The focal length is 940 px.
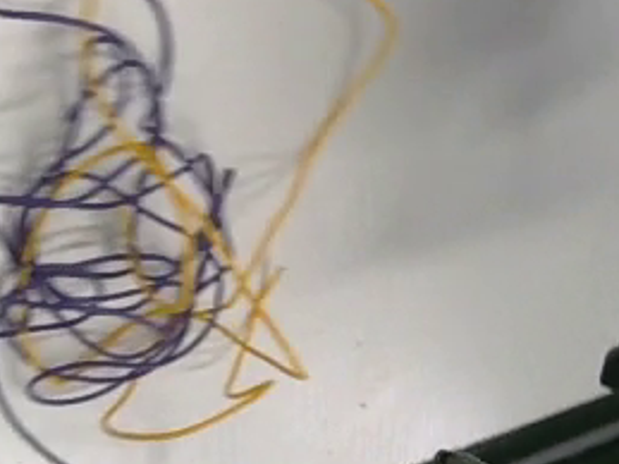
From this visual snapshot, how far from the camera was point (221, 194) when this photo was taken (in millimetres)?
302

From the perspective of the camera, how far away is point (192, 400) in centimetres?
32.1

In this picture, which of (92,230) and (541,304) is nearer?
(92,230)

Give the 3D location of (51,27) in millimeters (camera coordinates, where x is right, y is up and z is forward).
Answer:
(-69, 54, 254)

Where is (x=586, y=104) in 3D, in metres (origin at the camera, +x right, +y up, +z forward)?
(0.109, 0.049, 0.392)

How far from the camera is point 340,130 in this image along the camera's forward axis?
1.060ft

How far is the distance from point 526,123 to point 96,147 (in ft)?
0.585

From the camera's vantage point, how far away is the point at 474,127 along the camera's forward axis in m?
0.360

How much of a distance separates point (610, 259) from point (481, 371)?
3.23 inches

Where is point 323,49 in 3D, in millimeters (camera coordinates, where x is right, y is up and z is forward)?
(4, 57, 309)

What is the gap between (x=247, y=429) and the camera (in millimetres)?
341

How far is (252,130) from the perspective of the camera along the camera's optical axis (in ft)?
0.990

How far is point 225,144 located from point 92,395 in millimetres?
91

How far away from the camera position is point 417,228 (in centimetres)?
36.0

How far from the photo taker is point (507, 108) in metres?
0.367

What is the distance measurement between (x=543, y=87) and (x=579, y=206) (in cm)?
6.3

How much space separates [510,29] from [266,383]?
0.504 feet

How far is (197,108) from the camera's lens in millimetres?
288

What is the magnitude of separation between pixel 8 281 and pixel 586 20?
239 millimetres

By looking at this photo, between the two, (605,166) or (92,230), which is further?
(605,166)
